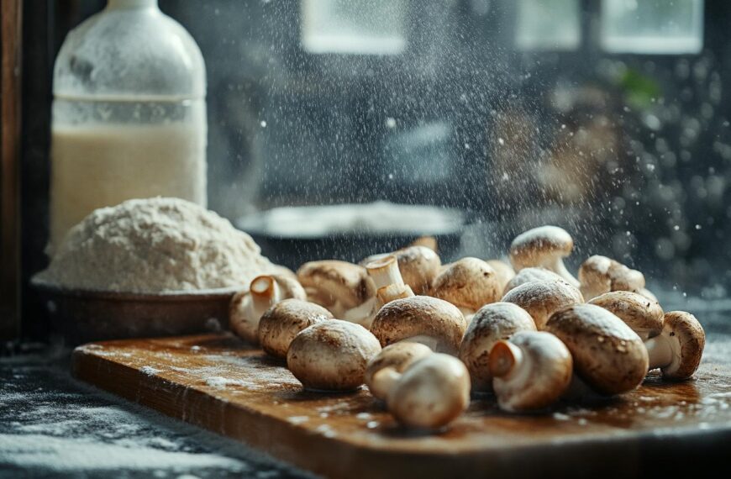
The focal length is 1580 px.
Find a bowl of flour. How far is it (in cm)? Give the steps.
Pixel: (148, 271)
Opposite edges: (39, 291), (281, 268)
Size in the image = sqrt((281 - 39)^2 + (291 - 268)^2) = 243 px
Actual size: about 15.7 cm
Depth = focal length * actual size / size in the image = 1580 * 15.7 / 243 = 102.1 cm
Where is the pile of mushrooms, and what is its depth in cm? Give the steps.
Pixel: (469, 327)
Opposite edges: (230, 320), (704, 334)
Size in the image = sqrt((704 - 230)^2 + (334 - 320)^2) = 474 px
Actual size: about 25.9 cm
Depth = focal length * actual size / size in the image = 1580 * 25.9 / 474 = 86.3 cm
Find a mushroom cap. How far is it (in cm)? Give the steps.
Pixel: (601, 348)
Opposite edges: (561, 309), (639, 383)
Size in the image = sqrt((639 - 561)^2 + (383 - 309)^2) = 108 px
Actual size: about 5.5 cm
Depth = focal length * actual size / size in the image = 1580 * 5.5 / 108 = 80.5 cm
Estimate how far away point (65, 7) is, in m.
1.17
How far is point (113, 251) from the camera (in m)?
1.02
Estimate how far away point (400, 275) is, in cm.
97.9
